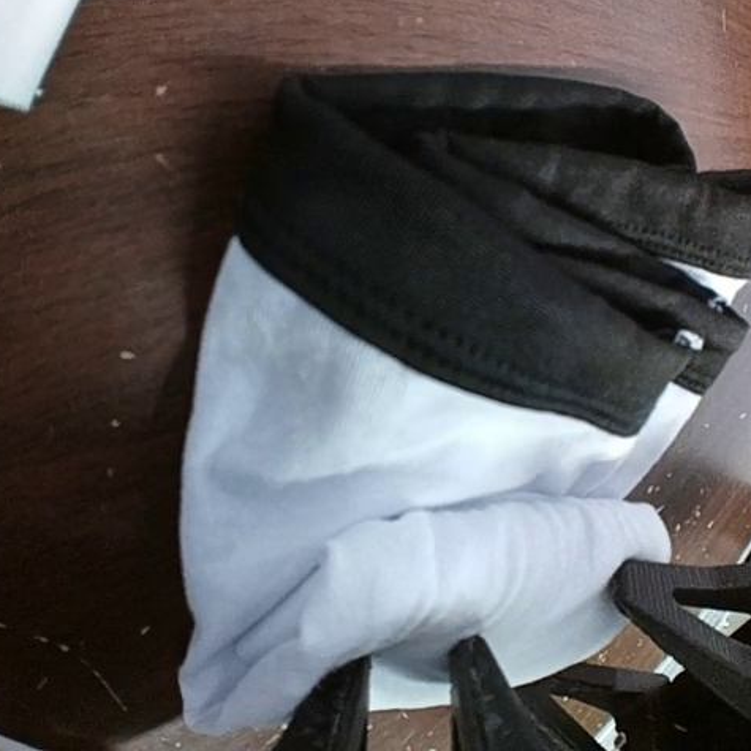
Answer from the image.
Tell me the sideways distance I'd have to cover to line up with the underwear near <354, 468>. (in centimetres) -> My estimate is 0.7 cm left.
